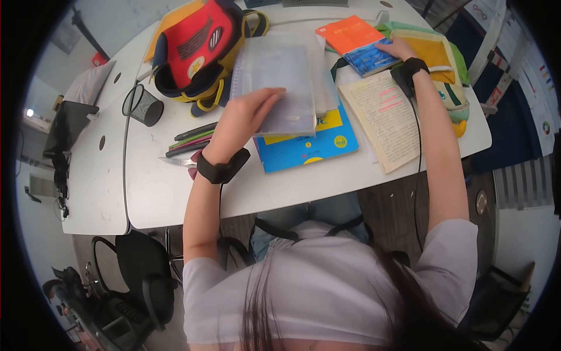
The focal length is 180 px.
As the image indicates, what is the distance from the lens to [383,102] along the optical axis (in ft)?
1.104

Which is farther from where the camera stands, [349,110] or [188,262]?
[349,110]

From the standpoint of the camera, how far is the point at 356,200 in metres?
0.540

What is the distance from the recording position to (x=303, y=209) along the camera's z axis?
0.589 metres

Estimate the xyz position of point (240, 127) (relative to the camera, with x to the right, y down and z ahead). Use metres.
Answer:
(-0.069, -0.060, 0.227)

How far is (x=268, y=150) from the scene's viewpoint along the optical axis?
0.328m

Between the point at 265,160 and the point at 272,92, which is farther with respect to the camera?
the point at 265,160

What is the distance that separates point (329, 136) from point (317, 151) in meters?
0.037

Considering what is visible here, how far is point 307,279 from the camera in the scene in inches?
7.53

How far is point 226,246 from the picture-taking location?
1.513 feet

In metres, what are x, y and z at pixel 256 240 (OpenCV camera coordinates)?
(-0.110, 0.206, 0.521)

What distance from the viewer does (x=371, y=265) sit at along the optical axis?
190 mm

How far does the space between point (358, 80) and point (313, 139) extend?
0.183 m

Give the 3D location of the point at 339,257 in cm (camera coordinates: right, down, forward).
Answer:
(6.6, 11.7, 22.7)

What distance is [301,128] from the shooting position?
28.1 cm

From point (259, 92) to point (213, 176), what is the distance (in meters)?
0.134

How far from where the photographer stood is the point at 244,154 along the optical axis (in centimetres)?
30.4

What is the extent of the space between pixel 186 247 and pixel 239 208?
0.430ft

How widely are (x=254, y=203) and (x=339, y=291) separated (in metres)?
0.217

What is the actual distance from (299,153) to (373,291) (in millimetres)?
249
